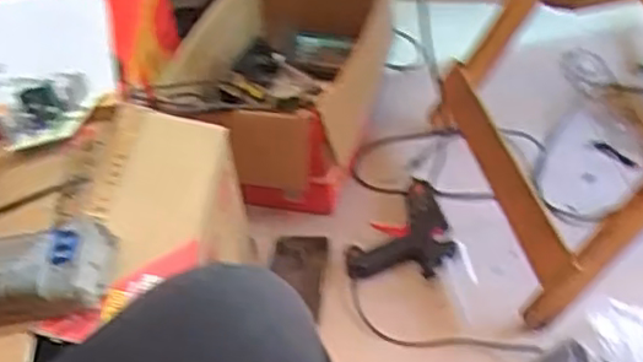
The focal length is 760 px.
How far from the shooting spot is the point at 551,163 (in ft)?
3.85

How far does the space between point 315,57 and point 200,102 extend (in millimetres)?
333

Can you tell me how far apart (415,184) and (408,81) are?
0.887 feet

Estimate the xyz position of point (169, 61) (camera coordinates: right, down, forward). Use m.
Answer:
(-0.217, -0.172, 1.164)

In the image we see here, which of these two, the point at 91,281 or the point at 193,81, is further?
the point at 193,81

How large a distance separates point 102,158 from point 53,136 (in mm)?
65

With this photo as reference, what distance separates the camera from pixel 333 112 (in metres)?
1.33

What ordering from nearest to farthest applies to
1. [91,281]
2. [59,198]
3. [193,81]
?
[91,281] < [59,198] < [193,81]

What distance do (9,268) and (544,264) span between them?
0.62 metres

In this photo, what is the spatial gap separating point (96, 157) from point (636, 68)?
987 mm

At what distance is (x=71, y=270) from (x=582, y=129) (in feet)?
2.80

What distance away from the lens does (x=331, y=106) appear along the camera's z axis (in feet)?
4.34

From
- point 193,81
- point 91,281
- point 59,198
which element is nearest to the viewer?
point 91,281

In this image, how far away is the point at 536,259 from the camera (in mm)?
960

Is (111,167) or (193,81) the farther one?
(193,81)

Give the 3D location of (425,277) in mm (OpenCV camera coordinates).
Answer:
(150, 139, 1058)

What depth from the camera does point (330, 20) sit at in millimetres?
1314

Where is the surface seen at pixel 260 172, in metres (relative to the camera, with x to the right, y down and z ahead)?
(-0.083, -0.010, 1.105)

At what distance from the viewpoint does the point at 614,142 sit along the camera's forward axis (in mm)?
1210

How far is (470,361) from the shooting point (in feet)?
3.10

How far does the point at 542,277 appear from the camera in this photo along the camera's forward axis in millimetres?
950

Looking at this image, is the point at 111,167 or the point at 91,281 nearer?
the point at 91,281

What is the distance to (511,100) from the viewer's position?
1518mm
